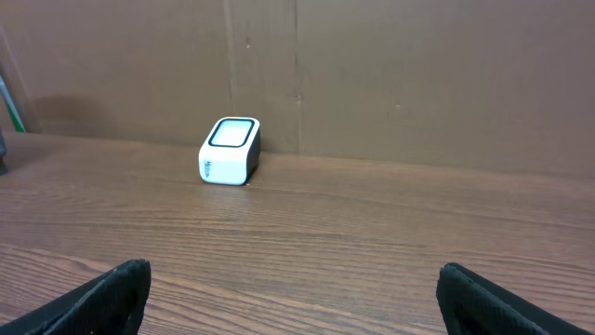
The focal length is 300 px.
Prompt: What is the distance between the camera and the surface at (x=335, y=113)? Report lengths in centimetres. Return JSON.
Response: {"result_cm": 59.9}

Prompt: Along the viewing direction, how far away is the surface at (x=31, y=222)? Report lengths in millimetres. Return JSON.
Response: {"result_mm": 441}

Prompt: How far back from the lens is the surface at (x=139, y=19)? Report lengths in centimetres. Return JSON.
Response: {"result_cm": 62.8}

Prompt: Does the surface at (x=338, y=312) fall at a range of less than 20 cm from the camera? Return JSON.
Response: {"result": false}

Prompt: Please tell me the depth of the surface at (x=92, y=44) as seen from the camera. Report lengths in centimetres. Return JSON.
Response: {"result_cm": 68.4}

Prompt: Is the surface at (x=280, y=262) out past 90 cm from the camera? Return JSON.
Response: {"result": false}

